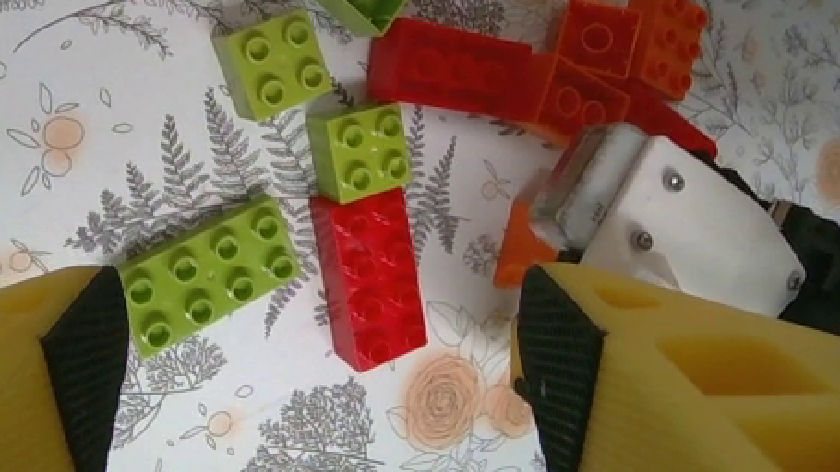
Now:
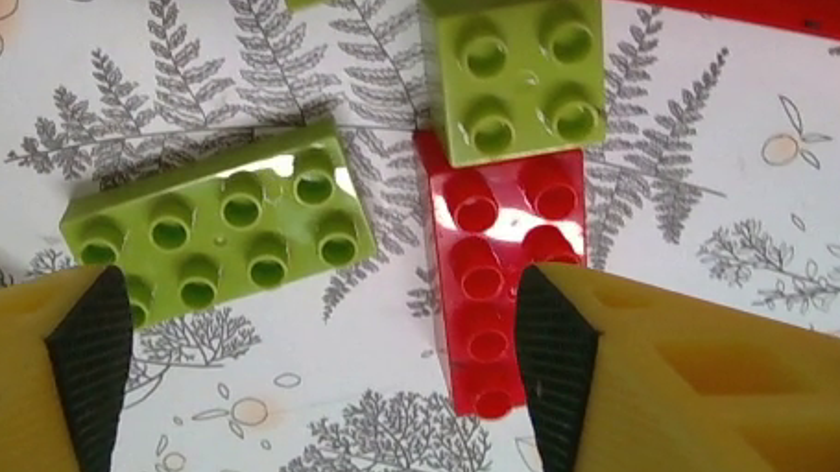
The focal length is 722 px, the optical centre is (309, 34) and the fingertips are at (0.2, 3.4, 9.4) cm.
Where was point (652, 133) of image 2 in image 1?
[429, 187]
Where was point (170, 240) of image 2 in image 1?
[186, 275]
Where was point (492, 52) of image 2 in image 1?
[356, 135]
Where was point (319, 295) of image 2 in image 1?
[262, 318]
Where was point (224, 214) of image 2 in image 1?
[218, 252]
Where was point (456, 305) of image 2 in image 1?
[352, 292]
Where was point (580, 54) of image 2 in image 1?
[396, 133]
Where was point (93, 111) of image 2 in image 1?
[124, 204]
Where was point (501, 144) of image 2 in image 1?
[365, 185]
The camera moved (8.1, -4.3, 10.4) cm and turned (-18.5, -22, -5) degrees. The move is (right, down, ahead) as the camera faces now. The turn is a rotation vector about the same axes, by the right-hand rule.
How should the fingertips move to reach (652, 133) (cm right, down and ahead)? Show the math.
In image 1: (429, 187)
Lens distortion: small
Without the rotation = (429, 187) rotated by (18.5, 22, 5) degrees = (740, -22)
Disparity in y = -22 - 133 = -155 px
Pixels from centre = -22 - 34 = -56 px
Depth = (focal length · move down - pixels from centre · move ahead) / disparity = (722 · (-4.3) - (-56) · 10.4) / (-155) = (-3104.6 - (-582.4)) / (-155) = -2522.2 / (-155) = 16.3 cm
Right of the camera = (x - centre x) · depth / focal length = (652 - 309) · 16.3 / 722 = 7.7 cm
Down from the camera = (y - centre y) · depth / focal length = (133 - 34) · 16.3 / 722 = 2.2 cm
From the fingertips = (right, down, depth) - fingertips = (7.7, 2.2, 16.3) - (0.2, 3.4, 9.4) = (7.5, -1.2, 6.9) cm
Between the fingers? no
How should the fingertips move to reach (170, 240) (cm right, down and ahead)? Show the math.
In image 1: (186, 275)
Lens distortion: small
Without the rotation = (186, 275) rotated by (18.5, 22, 5) degrees = (458, 33)
Disparity in x = 458 - 170 = 288 px
Pixels from centre = 458 - 309 = 149 px
Depth = (focal length · move right - pixels from centre · move ahead) / disparity = (722 · 8.1 - 149 · 10.4) / 288 = (5848.2 - 1549.6) / 288 = 4298.6 / 288 = 14.9 cm
Right of the camera = (x - centre x) · depth / focal length = (170 - 309) · 14.9 / 722 = -2.9 cm
Down from the camera = (y - centre y) · depth / focal length = (240 - 34) · 14.9 / 722 = 4.3 cm
From the fingertips = (right, down, depth) - fingertips = (-2.9, 4.3, 14.9) - (0.2, 3.4, 9.4) = (-3.1, 0.9, 5.5) cm
Between the fingers? no
